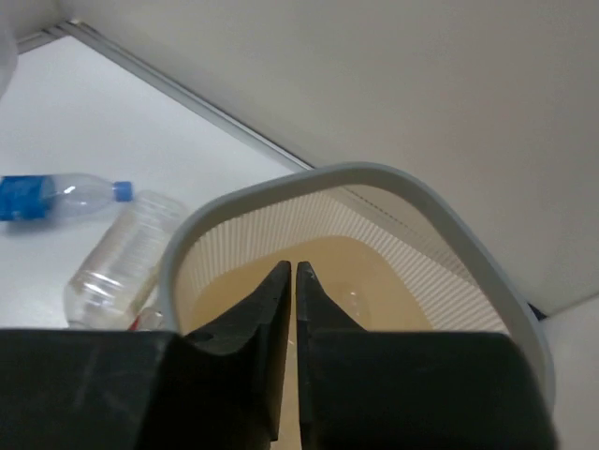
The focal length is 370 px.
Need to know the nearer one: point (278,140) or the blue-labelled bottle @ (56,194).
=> blue-labelled bottle @ (56,194)
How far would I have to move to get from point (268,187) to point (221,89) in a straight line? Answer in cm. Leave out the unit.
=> 52.9
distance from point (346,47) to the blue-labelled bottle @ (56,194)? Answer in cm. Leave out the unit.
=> 48.0
